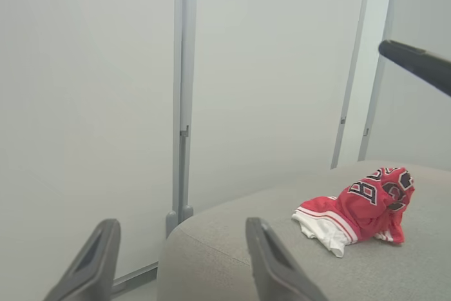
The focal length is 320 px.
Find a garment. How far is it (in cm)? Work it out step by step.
Location: (359, 210)
Opposite edges: (315, 239), (412, 196)
Span in the image = √((412 - 315)² + (239 - 196)²) = 106 px
Real span ≈ 17.0 cm
Distance = focal length × real span / span in the image = 320 × 17.0 / 106 = 51.3 cm
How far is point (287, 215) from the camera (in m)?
0.610
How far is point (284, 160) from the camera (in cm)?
128.6
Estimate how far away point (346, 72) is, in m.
1.333
